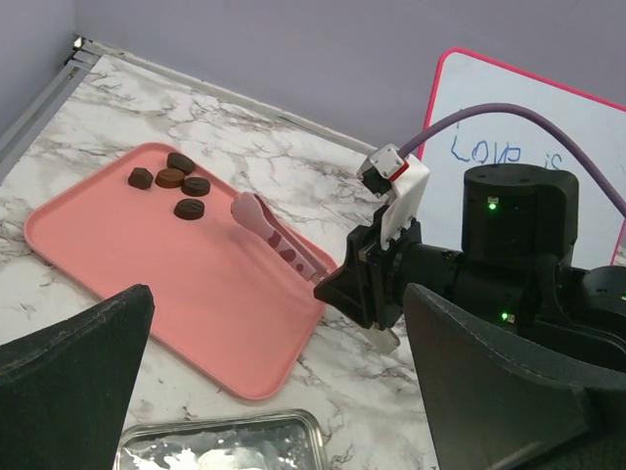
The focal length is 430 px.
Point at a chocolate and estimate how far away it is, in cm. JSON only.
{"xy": [188, 211], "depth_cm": 50.1}
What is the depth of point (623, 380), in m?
0.067
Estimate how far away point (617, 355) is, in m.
0.250
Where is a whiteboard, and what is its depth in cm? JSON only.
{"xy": [611, 131], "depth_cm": 62.7}
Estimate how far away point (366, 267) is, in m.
0.357
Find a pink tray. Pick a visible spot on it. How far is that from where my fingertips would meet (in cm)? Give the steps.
Where the fingertips would meet: at (276, 294), depth ≈ 14.9 cm
Pink tray: at (240, 310), depth ≈ 46.2 cm
Ahead = object depth − fingertip depth = 46.2 − 14.9 = 31.3 cm
Right of the fingertips ≈ -5.5 cm
Down from the fingertips ≈ 5.8 cm
Straight-line distance = √(ahead² + right² + down²) = √(31.3² + (-5.5)² + 5.8²) = 32.3 cm
